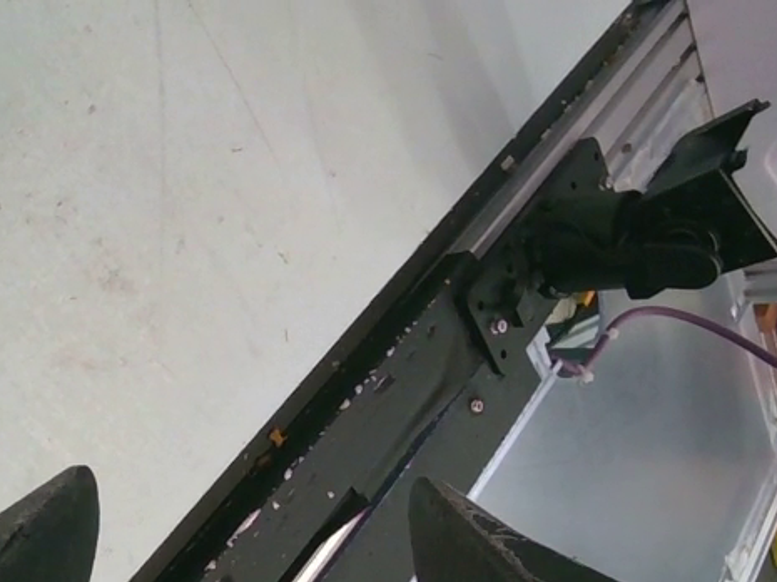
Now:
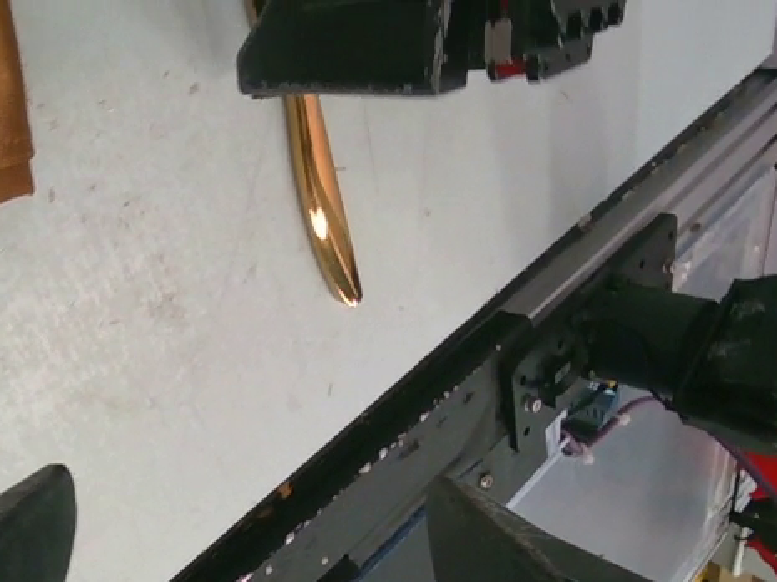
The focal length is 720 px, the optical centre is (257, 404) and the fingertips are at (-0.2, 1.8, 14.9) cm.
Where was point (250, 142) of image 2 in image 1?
[150, 141]
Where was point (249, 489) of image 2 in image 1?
[235, 430]
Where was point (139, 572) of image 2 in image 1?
[151, 512]
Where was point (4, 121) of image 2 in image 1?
out of view
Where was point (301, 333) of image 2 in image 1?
[243, 289]
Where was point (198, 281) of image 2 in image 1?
[136, 257]
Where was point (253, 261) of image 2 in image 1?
[180, 235]
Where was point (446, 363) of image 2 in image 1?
[404, 307]
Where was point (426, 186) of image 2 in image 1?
[325, 151]
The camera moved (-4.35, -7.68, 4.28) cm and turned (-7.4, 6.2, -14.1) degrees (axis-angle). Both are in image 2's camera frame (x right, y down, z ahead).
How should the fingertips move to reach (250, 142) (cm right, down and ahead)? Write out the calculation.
Same point in image 1: (150, 141)
Lens distortion: small
Corrected for the turn = (150, 141) rotated by (7.4, -6.2, 14.1) degrees = (146, -6)
Shift in y = -6 - 142 = -148 px
Pixels from centre = -6 - 404 = -410 px
Depth = (focal length * move down - pixels from centre * move ahead) / shift = (720 * (-7.68) - (-410) * 4.28) / (-148) = (-5529.6 - (-1754.8)) / (-148) = -3774.8 / (-148) = 25.5 cm
Right of the camera = (x - centre x) * depth / focal length = (250 - 257) * 25.5 / 720 = -0.2 cm
Down from the camera = (y - centre y) * depth / focal length = (142 - 404) * 25.5 / 720 = -9.3 cm
Offset = (right, down, depth) - fingertips = (-0.2, -9.3, 25.5) - (-0.2, 1.8, 14.9) = (0.0, -11.1, 10.6) cm
Is that point where the fingertips would close? no
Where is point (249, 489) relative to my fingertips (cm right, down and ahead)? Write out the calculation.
Same point in image 1: (235, 430)
Lens distortion: small
Corrected for the turn = (235, 430) rotated by (7.4, -6.2, 14.1) degrees = (163, 322)
Shift in y = 322 - 489 = -167 px
Pixels from centre = 322 - 404 = -82 px
Depth = (focal length * move down - pixels from centre * move ahead) / shift = (720 * (-7.68) - (-82) * 4.28) / (-167) = (-5529.6 - (-350.96)) / (-167) = -5178.64 / (-167) = 31.0 cm
Right of the camera = (x - centre x) * depth / focal length = (249 - 257) * 31.0 / 720 = -0.3 cm
Down from the camera = (y - centre y) * depth / focal length = (489 - 404) * 31.0 / 720 = 3.7 cm
Offset = (right, down, depth) - fingertips = (-0.3, 3.7, 31.0) - (-0.2, 1.8, 14.9) = (-0.1, 1.9, 16.1) cm
Is that point where the fingertips would close? no
